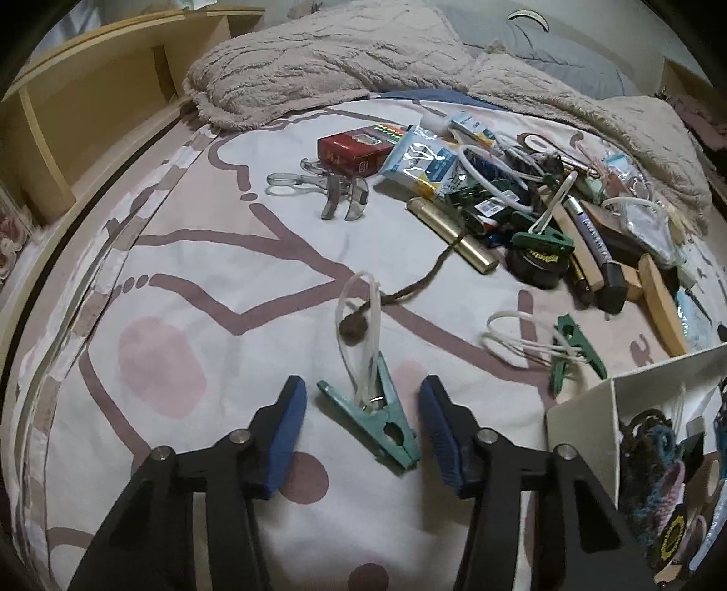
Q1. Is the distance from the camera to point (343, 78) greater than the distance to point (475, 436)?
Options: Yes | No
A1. Yes

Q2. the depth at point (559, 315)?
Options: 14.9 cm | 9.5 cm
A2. 14.9 cm

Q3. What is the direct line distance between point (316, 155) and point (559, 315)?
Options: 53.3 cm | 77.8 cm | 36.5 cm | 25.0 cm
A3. 25.0 cm

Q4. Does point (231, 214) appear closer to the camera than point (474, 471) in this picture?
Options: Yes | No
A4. No

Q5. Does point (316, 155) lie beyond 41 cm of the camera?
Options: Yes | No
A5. No

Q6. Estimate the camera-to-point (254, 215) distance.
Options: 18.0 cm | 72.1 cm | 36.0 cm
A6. 18.0 cm

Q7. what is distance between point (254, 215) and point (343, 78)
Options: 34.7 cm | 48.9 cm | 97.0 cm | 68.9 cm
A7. 34.7 cm

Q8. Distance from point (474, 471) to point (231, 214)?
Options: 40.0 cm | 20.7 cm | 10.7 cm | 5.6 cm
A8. 20.7 cm

